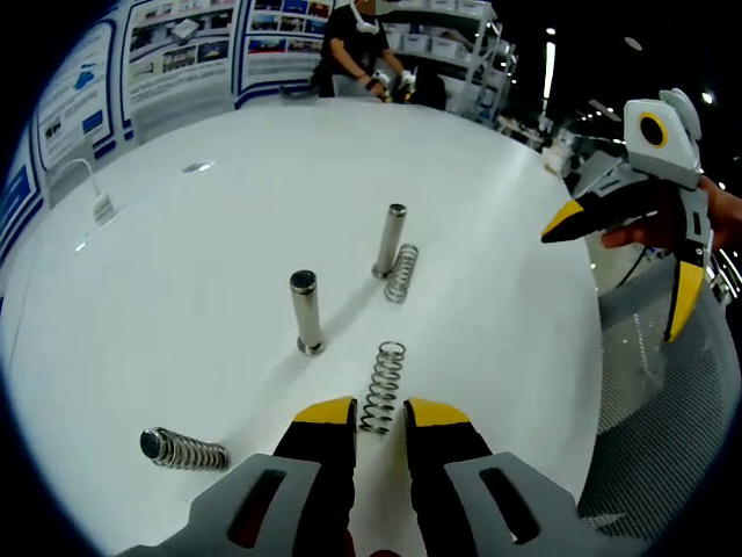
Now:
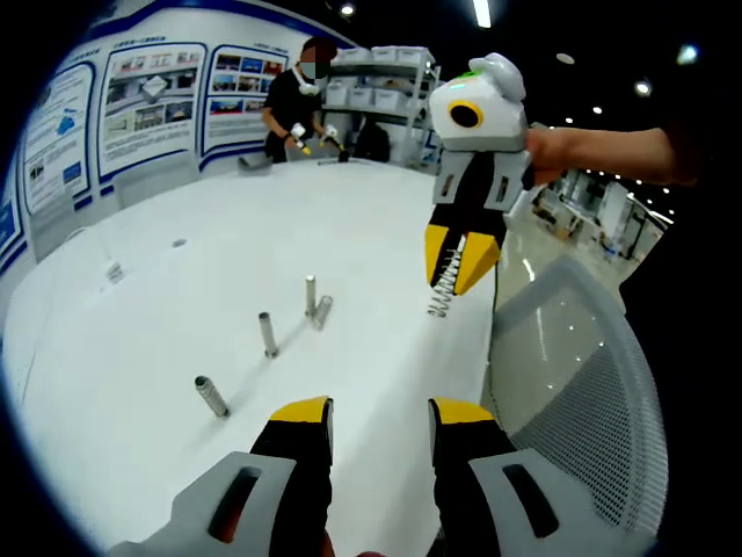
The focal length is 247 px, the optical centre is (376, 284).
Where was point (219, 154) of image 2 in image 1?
[258, 93]
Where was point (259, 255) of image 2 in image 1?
[299, 180]
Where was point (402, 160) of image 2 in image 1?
[459, 112]
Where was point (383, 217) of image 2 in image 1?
[458, 157]
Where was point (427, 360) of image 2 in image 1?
[549, 367]
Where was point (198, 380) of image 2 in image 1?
[150, 435]
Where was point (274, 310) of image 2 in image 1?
[319, 261]
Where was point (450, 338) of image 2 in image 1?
[568, 332]
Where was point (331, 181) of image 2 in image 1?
[388, 116]
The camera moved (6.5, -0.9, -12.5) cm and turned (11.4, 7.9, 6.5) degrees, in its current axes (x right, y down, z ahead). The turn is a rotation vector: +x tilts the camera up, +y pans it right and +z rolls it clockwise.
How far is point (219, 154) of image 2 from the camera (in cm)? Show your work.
Same point in image 1: (258, 93)
Lens distortion: too large to triangulate
Estimated depth ≈ 174.1 cm
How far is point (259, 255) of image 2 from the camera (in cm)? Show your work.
Same point in image 1: (299, 180)
Lens distortion: too large to triangulate
Estimated depth ≈ 40.4 cm
